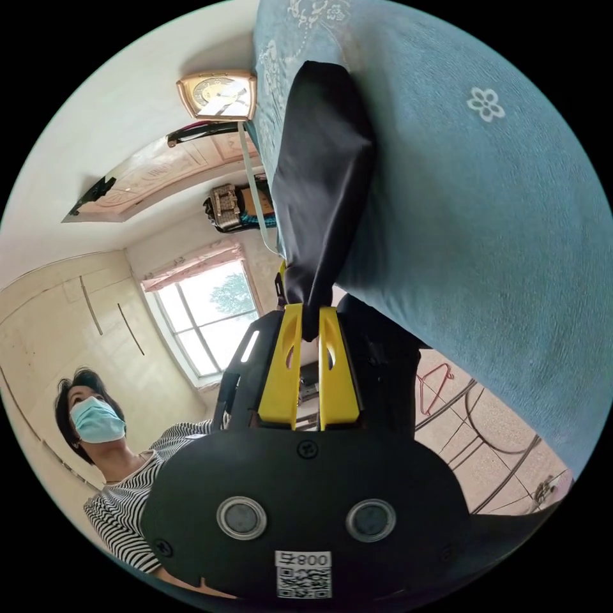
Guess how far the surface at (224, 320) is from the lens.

Approx. 407 centimetres.

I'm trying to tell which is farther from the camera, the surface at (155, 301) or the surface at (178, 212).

The surface at (155, 301).

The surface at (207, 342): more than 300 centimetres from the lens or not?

Yes.

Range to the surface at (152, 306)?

Approx. 337 centimetres.

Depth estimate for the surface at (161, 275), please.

Approx. 308 centimetres.

